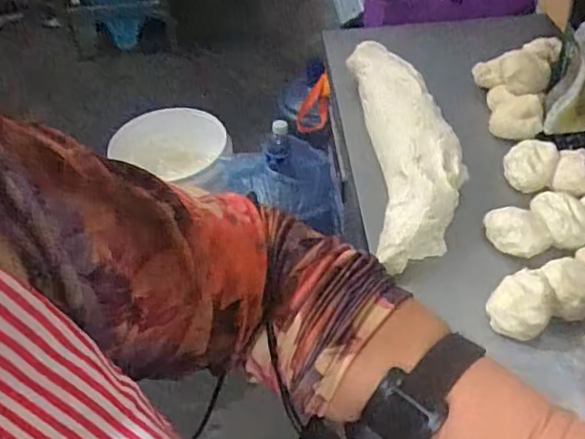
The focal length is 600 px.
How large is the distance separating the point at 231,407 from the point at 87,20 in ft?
6.16

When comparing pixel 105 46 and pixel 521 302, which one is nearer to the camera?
pixel 521 302

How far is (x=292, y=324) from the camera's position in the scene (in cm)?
32.6

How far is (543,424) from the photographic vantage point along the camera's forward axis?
276 mm

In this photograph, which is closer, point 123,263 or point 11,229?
point 11,229

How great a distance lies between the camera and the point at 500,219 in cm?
69.7

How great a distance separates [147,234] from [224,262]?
0.06 m

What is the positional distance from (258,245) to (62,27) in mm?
2515

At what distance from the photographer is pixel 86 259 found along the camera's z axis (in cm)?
24.2

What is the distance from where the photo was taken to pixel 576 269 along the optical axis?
2.081 feet

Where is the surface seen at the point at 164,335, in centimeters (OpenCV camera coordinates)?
(-6.0, 5.4, 28.3)

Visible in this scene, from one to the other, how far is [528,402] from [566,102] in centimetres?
64.2

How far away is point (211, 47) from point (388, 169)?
5.592ft

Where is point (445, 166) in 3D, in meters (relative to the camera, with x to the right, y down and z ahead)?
(0.187, -0.065, 0.727)

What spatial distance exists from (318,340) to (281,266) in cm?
4.7

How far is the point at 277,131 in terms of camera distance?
133.5 centimetres

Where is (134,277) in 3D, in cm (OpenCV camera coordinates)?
(-6.9, 2.5, 26.4)

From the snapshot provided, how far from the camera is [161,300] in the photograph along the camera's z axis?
0.27 m

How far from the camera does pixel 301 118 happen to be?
1.61 m

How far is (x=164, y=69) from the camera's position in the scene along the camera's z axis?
2.57 metres

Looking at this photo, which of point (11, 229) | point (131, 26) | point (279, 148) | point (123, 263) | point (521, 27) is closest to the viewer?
point (11, 229)

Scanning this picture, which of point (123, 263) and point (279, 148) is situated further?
point (279, 148)

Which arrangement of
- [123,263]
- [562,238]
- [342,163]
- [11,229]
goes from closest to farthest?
[11,229] → [123,263] → [562,238] → [342,163]
